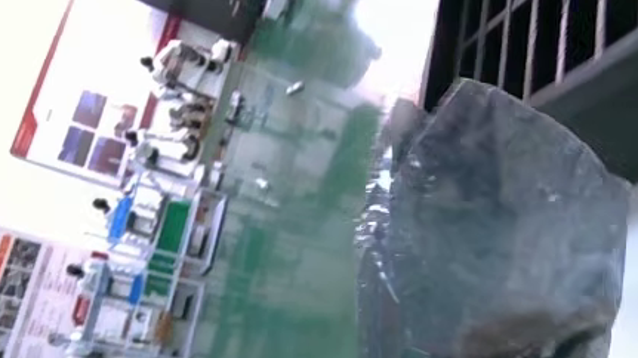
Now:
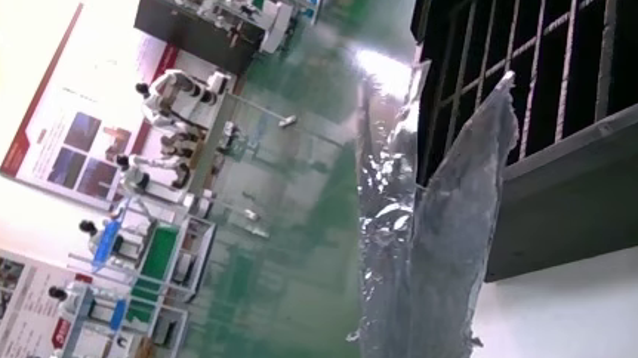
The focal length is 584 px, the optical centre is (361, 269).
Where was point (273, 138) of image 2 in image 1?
[280, 106]
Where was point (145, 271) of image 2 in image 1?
[160, 245]
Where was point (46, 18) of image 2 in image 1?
out of view
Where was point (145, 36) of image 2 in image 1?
[147, 8]
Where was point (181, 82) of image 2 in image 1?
[185, 52]
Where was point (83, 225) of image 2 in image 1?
[96, 203]
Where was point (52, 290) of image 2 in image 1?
[70, 269]
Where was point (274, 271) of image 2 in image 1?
[288, 239]
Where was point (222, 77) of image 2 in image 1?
[227, 45]
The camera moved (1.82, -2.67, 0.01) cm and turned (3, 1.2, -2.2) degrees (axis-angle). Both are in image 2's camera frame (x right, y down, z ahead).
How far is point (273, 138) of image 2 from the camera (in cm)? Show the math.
Match in image 1: (280, 106)
Lens distortion: small
With the camera's turn undone = (280, 106) rotated by (-3, -1.2, 2.2) degrees = (274, 135)
Parallax in y = 135 - 138 = -3 px, too small to triangulate
Estimated depth ≈ 581.1 cm
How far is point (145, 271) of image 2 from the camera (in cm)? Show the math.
Match in image 1: (160, 245)
Lens distortion: small
With the camera's turn undone = (160, 245) rotated by (-3, -1.2, 2.2) degrees = (147, 268)
Parallax in y = 268 - 271 = -3 px, too small to triangulate
Estimated depth ≈ 608.3 cm
